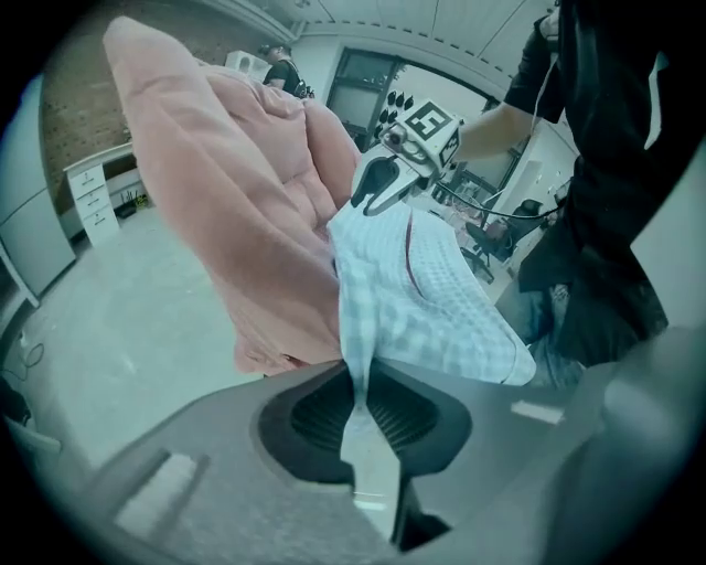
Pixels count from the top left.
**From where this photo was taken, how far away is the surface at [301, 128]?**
0.33 m.

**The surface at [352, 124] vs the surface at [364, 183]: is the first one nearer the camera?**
No.

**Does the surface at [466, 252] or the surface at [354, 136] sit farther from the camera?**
The surface at [354, 136].

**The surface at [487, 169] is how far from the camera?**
2.15 m.

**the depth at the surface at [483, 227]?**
1.80 m.

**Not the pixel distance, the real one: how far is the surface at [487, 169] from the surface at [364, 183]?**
3.41 m.

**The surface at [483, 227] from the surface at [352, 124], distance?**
2.74 m.

